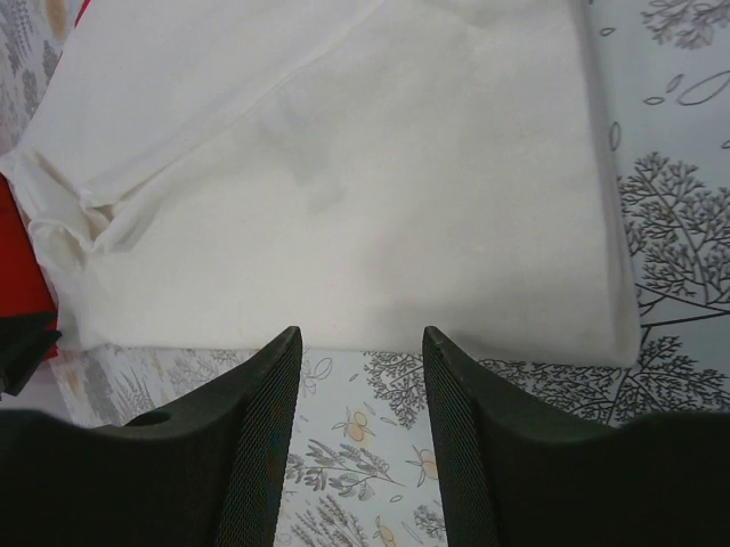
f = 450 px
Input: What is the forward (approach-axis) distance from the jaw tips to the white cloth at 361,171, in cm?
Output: 6.9 centimeters
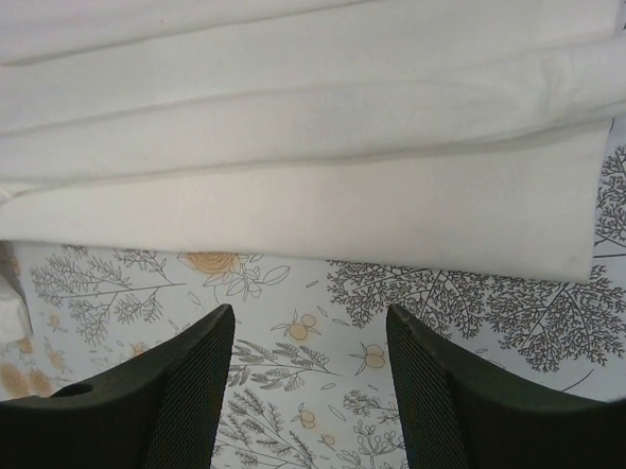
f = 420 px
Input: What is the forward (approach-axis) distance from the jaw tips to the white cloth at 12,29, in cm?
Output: 19.7 centimeters
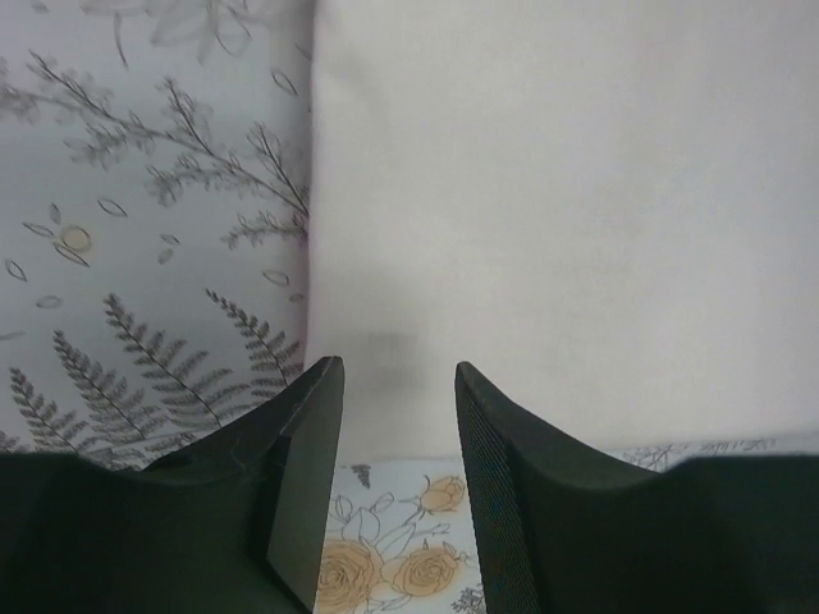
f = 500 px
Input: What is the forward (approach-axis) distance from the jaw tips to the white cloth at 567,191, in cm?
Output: 5.4 centimeters
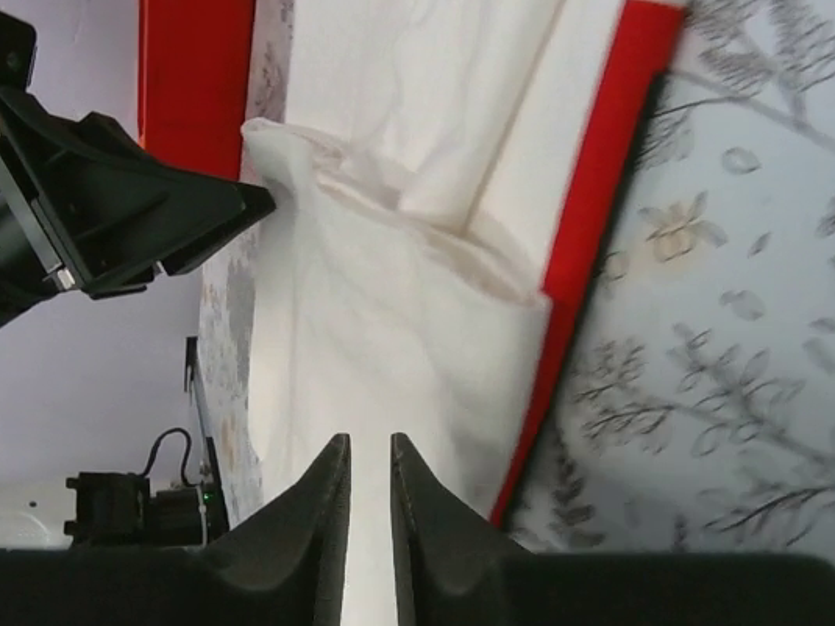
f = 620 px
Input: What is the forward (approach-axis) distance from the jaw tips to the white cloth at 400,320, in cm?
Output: 4.4 centimeters
